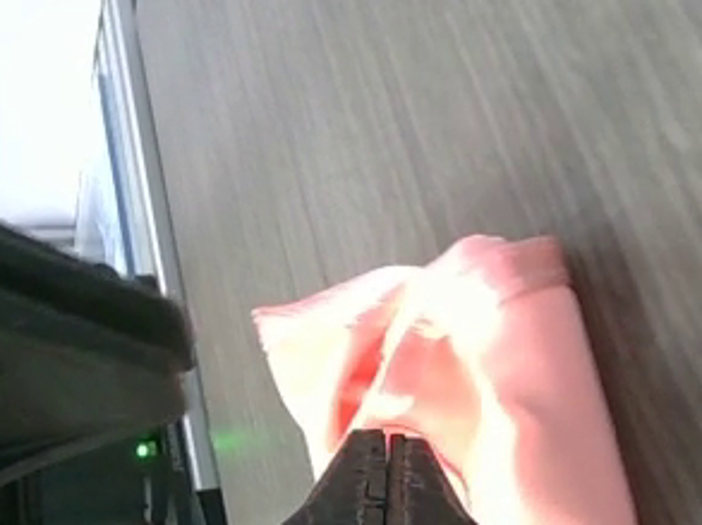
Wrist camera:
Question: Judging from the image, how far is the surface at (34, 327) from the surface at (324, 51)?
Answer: 5.2 inches or so.

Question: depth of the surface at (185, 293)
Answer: About 18.0 inches from the camera.

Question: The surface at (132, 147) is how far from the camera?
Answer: About 21.6 inches.

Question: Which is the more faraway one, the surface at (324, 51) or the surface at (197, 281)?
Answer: The surface at (197, 281), by depth.

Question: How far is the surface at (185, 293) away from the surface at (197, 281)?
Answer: I get 1.4 inches.

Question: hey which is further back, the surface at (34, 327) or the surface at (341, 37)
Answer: I'd go with the surface at (341, 37).

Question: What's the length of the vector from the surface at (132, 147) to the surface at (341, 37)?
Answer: Around 12.3 inches.

